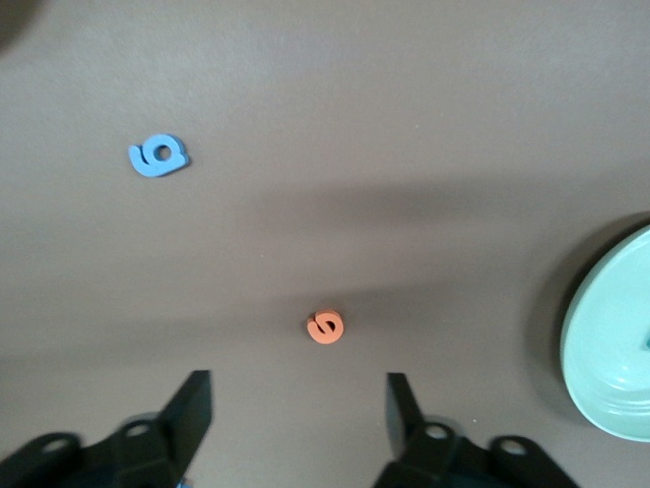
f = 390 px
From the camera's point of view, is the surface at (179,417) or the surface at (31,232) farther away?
surface at (31,232)
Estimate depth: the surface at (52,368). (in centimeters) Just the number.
29.7
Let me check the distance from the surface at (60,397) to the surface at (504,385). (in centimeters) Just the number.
35.8
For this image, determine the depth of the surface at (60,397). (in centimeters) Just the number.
30.4
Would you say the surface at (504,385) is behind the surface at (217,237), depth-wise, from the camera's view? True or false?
true
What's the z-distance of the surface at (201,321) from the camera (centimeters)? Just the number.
29.5
